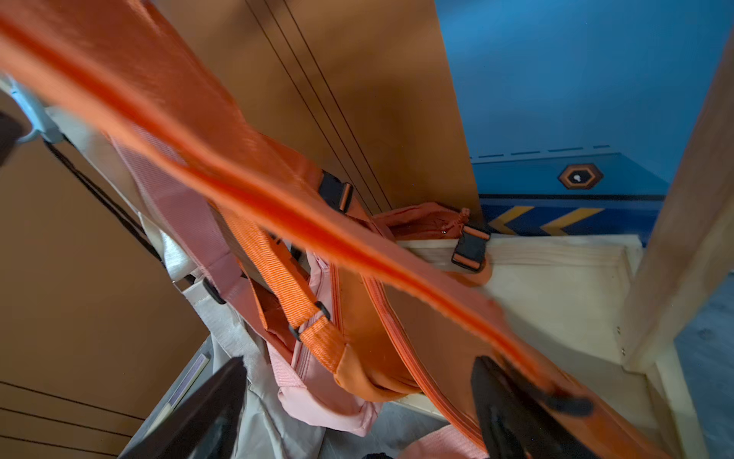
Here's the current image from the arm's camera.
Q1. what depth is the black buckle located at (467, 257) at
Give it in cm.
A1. 39.3

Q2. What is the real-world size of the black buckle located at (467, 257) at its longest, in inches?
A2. 2.4

